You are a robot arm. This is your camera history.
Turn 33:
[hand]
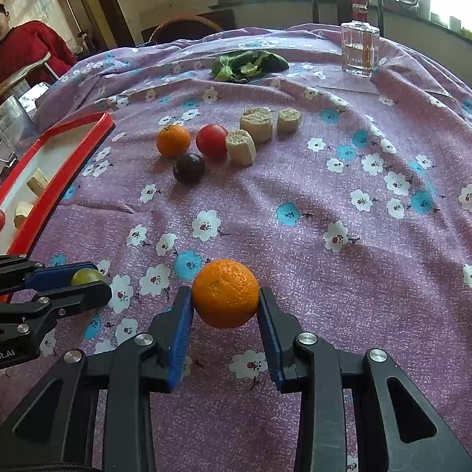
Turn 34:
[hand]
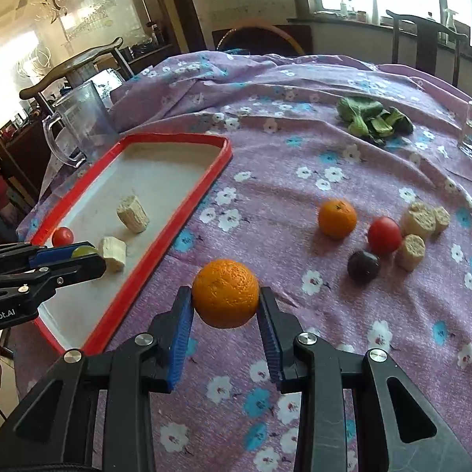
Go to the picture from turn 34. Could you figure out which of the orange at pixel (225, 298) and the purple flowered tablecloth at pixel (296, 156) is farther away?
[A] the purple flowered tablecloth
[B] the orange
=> A
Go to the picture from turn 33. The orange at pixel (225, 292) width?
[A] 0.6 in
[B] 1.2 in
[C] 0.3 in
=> B
